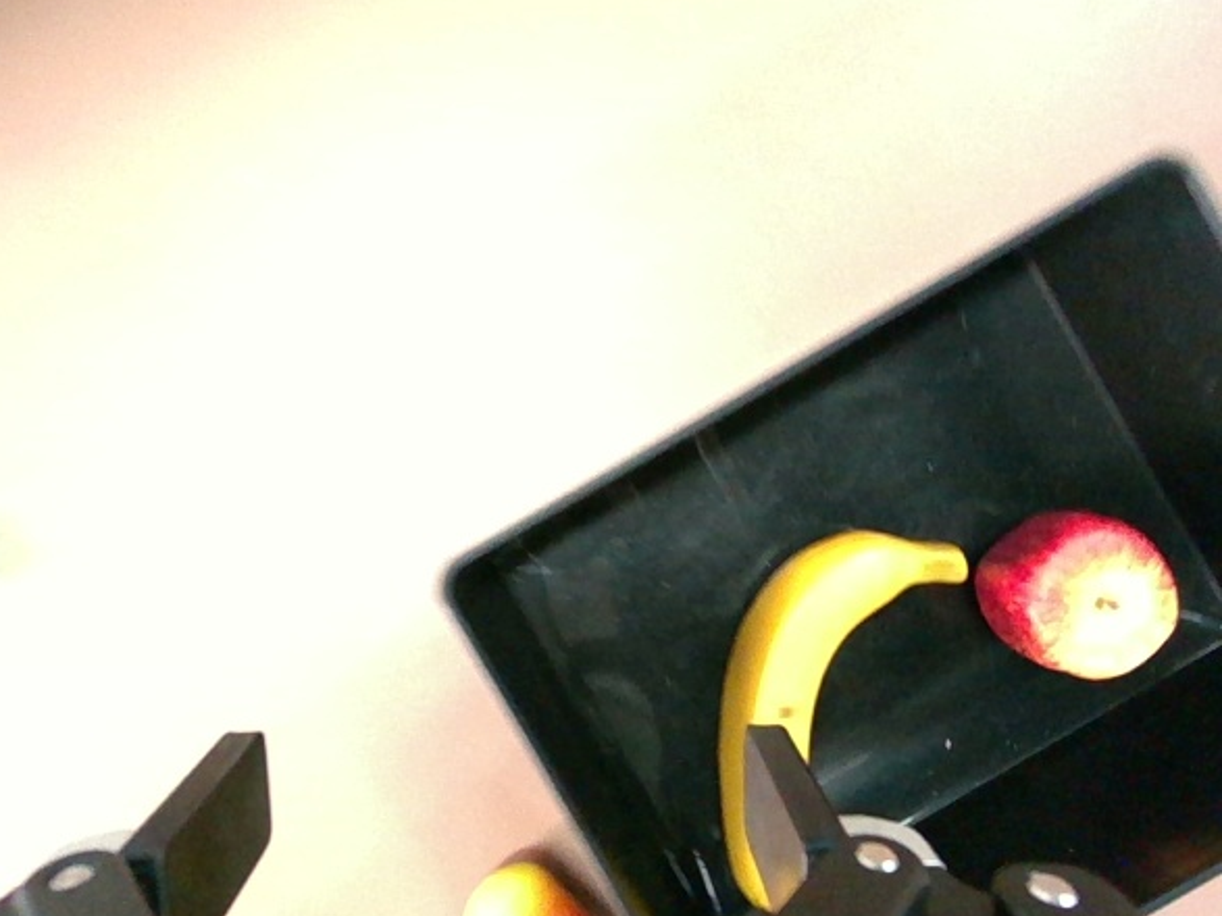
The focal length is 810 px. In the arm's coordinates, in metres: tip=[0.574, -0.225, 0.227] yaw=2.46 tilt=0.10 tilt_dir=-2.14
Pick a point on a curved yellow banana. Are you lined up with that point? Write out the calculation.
Curved yellow banana: at (790, 629)
Where the gripper would land: (548, 575)
Gap right in the image ≈ 0.108 m
Gap up in the image ≈ -0.020 m
Image right, in the arm's axes = (cos(yaw), sin(yaw)) = (cos(2.46), sin(2.46)) = (-0.777, 0.630)
Image up, in the arm's axes = (-sin(yaw), cos(yaw)) = (-0.630, -0.777)
Move = gap right × image right + gap up × image up = 0.108 × (-0.777, 0.630) + (-0.020) × (-0.630, -0.777) = (-0.071, 0.084) m
Target = tip + move = (0.574, -0.225) + (-0.071, 0.084) = (0.503, -0.141) m
Distance to move = √((-0.071)² + 0.084²) = 0.110 m
Lined up (within 0.02 m)? 0.110 ≥ 0.02, so no
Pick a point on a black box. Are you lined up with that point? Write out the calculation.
Black box: at (579, 621)
Where the gripper would land: (548, 575)
Gap right in the image ≈ 0.015 m
Gap up in the image ≈ -0.023 m
Image right, in the arm's axes = (cos(yaw), sin(yaw)) = (cos(2.46), sin(2.46)) = (-0.777, 0.630)
Image up, in the arm's axes = (-sin(yaw), cos(yaw)) = (-0.630, -0.777)
Move = gap right × image right + gap up × image up = 0.015 × (-0.777, 0.630) + (-0.023) × (-0.630, -0.777) = (0.003, 0.027) m
Target = tip + move = (0.574, -0.225) + (0.003, 0.027) = (0.577, -0.198) m
Distance to move = √(0.003² + 0.027²) = 0.027 m
Lined up (within 0.02 m)? 0.027 ≥ 0.02, so no
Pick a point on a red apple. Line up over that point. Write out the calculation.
Red apple: at (1077, 596)
Where the gripper would land: (548, 575)
Gap right in the image ≈ 0.221 m
Gap up in the image ≈ -0.003 m
Image right, in the arm's axes = (cos(yaw), sin(yaw)) = (cos(2.46), sin(2.46)) = (-0.777, 0.630)
Image up, in the arm's axes = (-sin(yaw), cos(yaw)) = (-0.630, -0.777)
Move = gap right × image right + gap up × image up = 0.221 × (-0.777, 0.630) + (-0.003) × (-0.630, -0.777) = (-0.170, 0.142) m
Target = tip + move = (0.574, -0.225) + (-0.170, 0.142) = (0.404, -0.083) m
Distance to move = √((-0.170)² + 0.142²) = 0.222 m
Already lined up (within 0.02 m)? 0.222 ≥ 0.02, so no
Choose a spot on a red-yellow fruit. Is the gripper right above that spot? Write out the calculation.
Red-yellow fruit: at (523, 904)
Where the gripper would land: (548, 575)
Gap right in the image ≈ -0.012 m
Gap up in the image ≈ -0.141 m
Image right, in the arm's axes = (cos(yaw), sin(yaw)) = (cos(2.46), sin(2.46)) = (-0.777, 0.630)
Image up, in the arm's axes = (-sin(yaw), cos(yaw)) = (-0.630, -0.777)
Move = gap right × image right + gap up × image up = -0.012 × (-0.777, 0.630) + (-0.141) × (-0.630, -0.777) = (0.098, 0.102) m
Target = tip + move = (0.574, -0.225) + (0.098, 0.102) = (0.672, -0.123) m
Distance to move = √(0.098² + 0.102²) = 0.141 m
Lined up (within 0.02 m)? 0.141 ≥ 0.02, so no
